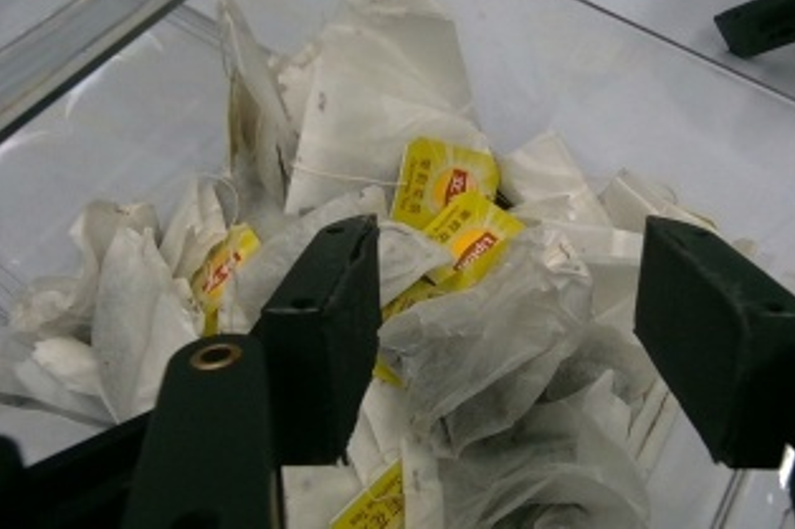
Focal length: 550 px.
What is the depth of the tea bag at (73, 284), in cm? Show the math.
True size ≈ 4.3 cm
Edges: (38, 334), (131, 205)
Size in the image = √((131 − 38)² + (334 − 205)²) = 159 px
Distance = focal length × true size ÷ size in the image = 550 × 4.3 ÷ 159 = 14.9 cm
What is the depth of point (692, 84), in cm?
24.9
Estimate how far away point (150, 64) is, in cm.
25.6
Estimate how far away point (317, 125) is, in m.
0.145
